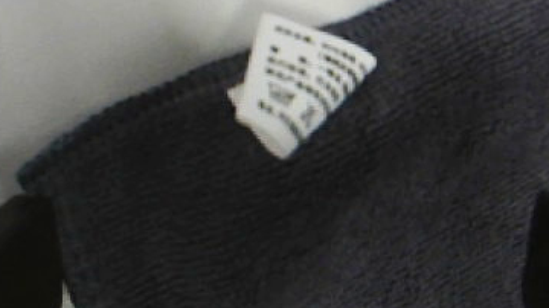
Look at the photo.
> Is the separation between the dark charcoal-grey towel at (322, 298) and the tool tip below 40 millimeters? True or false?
true
